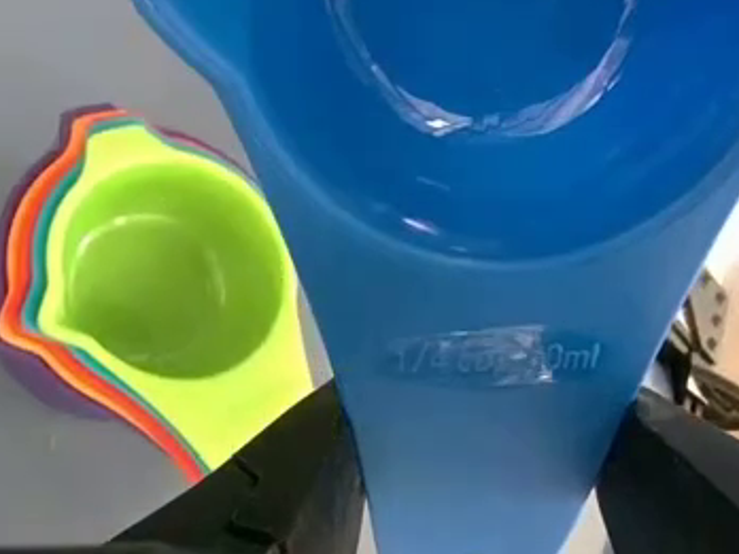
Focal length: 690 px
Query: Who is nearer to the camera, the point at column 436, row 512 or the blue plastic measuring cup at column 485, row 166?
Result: the blue plastic measuring cup at column 485, row 166
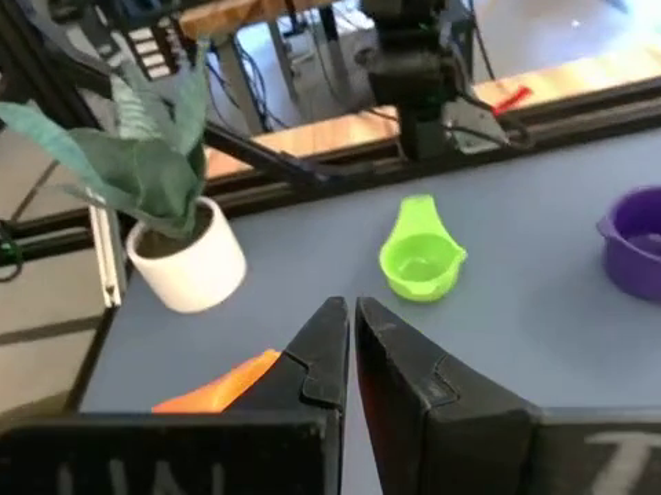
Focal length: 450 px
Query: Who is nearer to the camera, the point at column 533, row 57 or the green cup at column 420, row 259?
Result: the green cup at column 420, row 259
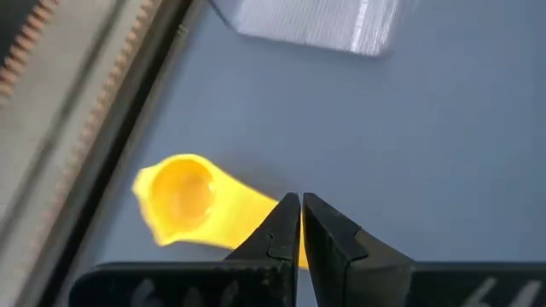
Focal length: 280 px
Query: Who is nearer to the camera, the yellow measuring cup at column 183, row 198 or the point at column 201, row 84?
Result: the yellow measuring cup at column 183, row 198
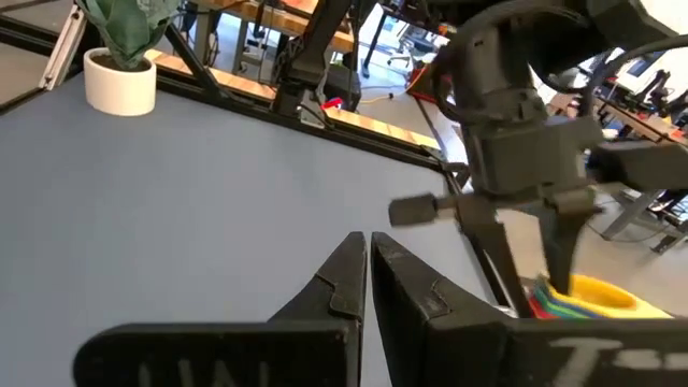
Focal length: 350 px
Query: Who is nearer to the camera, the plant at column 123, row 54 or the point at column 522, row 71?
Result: the point at column 522, row 71
